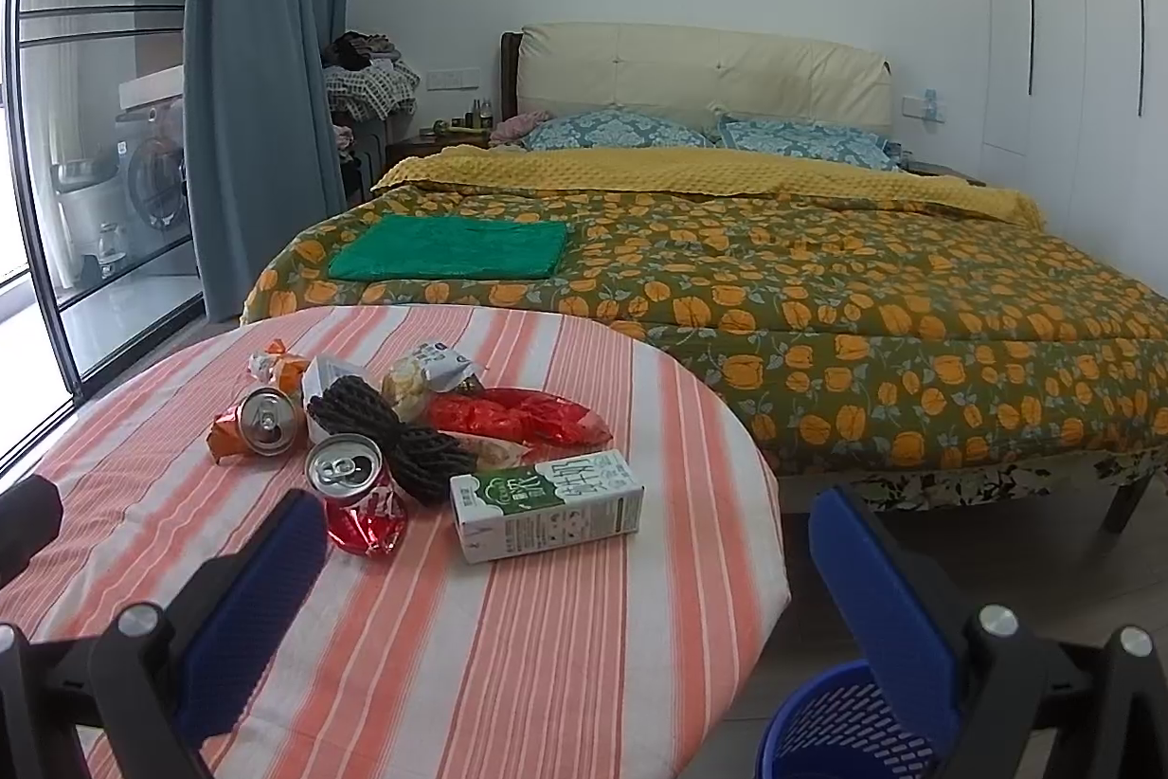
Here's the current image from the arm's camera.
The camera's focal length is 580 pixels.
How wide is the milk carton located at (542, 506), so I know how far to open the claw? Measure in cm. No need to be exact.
around 6 cm

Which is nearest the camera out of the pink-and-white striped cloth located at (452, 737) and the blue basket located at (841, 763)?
the pink-and-white striped cloth

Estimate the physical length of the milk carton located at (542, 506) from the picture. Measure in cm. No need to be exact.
around 12 cm

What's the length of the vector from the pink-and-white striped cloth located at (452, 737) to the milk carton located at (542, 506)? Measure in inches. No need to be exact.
around 6 in

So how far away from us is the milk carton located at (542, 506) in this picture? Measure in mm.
around 351 mm

